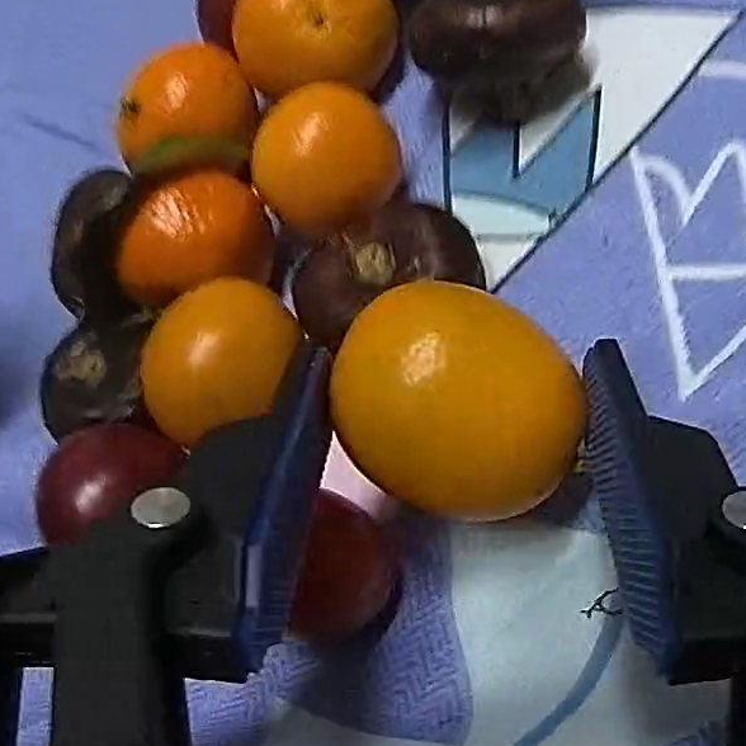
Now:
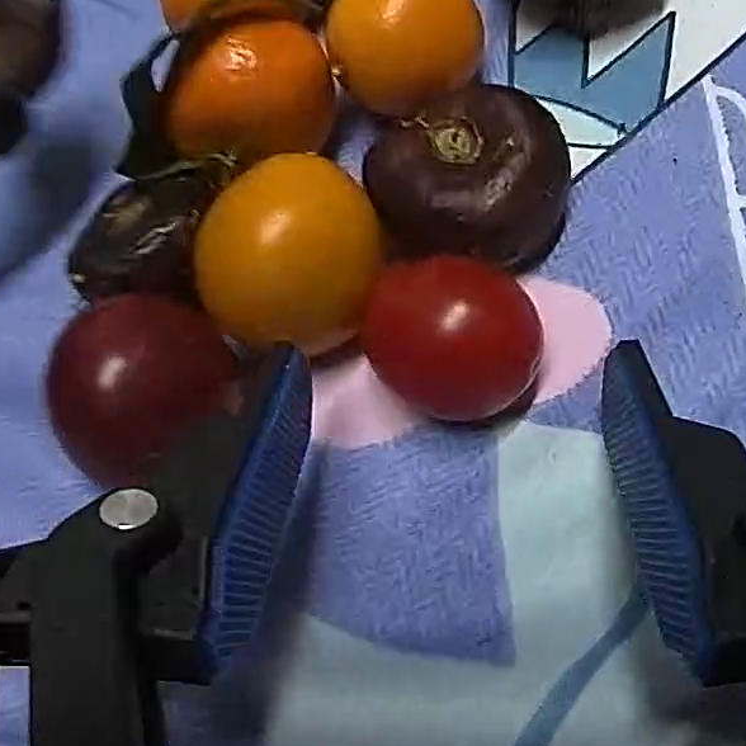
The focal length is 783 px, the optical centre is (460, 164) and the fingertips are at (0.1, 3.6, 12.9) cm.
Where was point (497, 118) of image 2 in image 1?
[411, 236]
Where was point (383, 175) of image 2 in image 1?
[306, 299]
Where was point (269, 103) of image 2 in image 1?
[201, 257]
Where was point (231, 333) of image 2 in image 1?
[187, 446]
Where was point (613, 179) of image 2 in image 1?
[545, 268]
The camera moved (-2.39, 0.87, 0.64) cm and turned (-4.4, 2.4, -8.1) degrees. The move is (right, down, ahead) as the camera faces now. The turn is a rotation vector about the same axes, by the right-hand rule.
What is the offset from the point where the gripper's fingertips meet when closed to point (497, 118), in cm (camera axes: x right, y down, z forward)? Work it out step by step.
In image 1: (411, 236)
Lens distortion: small
With the camera's turn undone = (411, 236) rotated by (4.4, -2.4, 8.1) degrees = (373, 166)
Disparity in x = 373 - 497 = -124 px
Pixels from centre = 373 - 460 = -87 px
Depth = (focal length * move right - pixels from centre * move ahead) / disparity = (783 * (-2.39) - (-87) * 0.64) / (-124) = (-1871.37 - (-55.68)) / (-124) = -1815.69 / (-124) = 14.6 cm
Right of the camera = (x - centre x) * depth / focal length = (497 - 460) * 14.6 / 783 = 0.7 cm
Down from the camera = (y - centre y) * depth / focal length = (118 - 164) * 14.6 / 783 = -0.9 cm
From the fingertips = (right, down, depth) - fingertips = (0.7, -0.9, 14.6) - (0.1, 3.6, 12.9) = (0.6, -4.5, 1.7) cm
Between the fingers? no
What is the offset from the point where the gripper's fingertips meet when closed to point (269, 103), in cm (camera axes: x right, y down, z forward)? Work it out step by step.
In image 1: (201, 257)
Lens distortion: small
With the camera's turn undone = (201, 257) rotated by (4.4, -2.4, 8.1) degrees = (159, 158)
Disparity in x = 159 - 269 = -110 px
Pixels from centre = 159 - 460 = -301 px
Depth = (focal length * move right - pixels from centre * move ahead) / disparity = (783 * (-2.39) - (-301) * 0.64) / (-110) = (-1871.37 - (-192.64)) / (-110) = -1678.73 / (-110) = 15.3 cm
Right of the camera = (x - centre x) * depth / focal length = (269 - 460) * 15.3 / 783 = -3.7 cm
Down from the camera = (y - centre y) * depth / focal length = (103 - 164) * 15.3 / 783 = -1.2 cm
From the fingertips = (right, down, depth) - fingertips = (-3.7, -1.2, 15.3) - (0.1, 3.6, 12.9) = (-3.8, -4.8, 2.4) cm
Between the fingers? no
